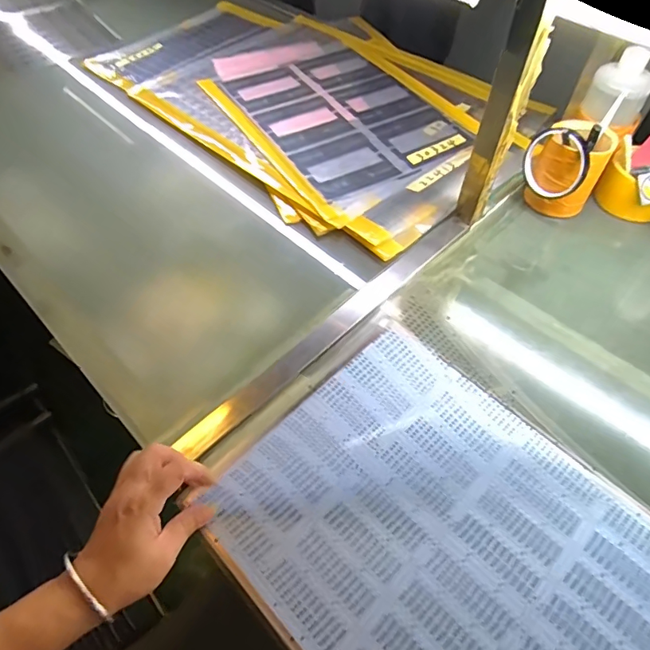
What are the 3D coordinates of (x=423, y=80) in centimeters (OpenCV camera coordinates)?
(18.0, -44.7, 83.7)

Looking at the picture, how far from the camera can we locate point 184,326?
1.938 ft

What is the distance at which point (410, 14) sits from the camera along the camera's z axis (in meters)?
1.367

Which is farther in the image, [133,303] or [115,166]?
[115,166]

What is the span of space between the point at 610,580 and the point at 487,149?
451 millimetres

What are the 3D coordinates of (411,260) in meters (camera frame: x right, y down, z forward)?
(0.112, -0.083, 0.593)

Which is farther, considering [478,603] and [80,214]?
[80,214]

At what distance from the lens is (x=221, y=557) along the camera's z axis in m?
0.398

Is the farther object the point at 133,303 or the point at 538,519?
the point at 133,303

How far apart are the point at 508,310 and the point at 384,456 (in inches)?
9.67

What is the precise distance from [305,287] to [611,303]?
0.472 m

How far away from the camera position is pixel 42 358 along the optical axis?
1120mm

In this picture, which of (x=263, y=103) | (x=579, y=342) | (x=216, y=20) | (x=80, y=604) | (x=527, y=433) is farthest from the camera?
(x=216, y=20)

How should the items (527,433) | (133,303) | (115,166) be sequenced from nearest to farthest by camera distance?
(527,433) → (133,303) → (115,166)

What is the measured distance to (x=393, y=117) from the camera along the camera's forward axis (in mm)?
762

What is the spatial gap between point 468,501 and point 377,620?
0.421ft

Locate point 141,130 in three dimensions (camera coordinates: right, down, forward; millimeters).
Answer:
(-291, -309, 726)

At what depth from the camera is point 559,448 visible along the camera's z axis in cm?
43.8

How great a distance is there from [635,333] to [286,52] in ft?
2.651

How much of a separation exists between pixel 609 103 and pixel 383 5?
1.062 metres

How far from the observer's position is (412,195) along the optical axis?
663 millimetres

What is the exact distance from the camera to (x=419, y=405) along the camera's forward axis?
44.1cm

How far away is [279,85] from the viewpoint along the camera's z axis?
83.6cm
